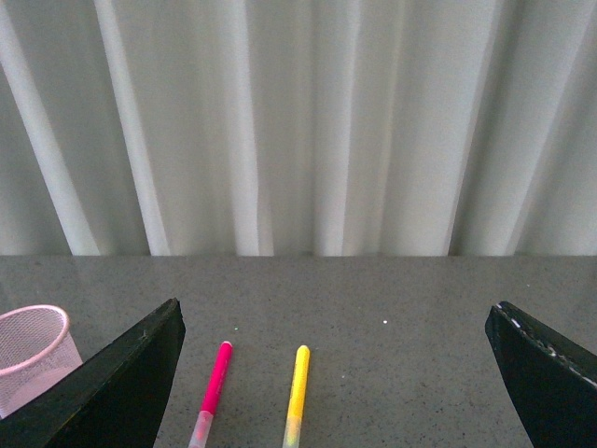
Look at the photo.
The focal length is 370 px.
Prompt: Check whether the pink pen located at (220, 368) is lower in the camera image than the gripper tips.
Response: Yes

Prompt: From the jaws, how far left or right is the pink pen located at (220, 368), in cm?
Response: 9.8 centimetres left

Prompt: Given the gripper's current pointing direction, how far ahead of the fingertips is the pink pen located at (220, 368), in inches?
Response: Around 8.3 inches

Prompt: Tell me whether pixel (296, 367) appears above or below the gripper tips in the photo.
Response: Below

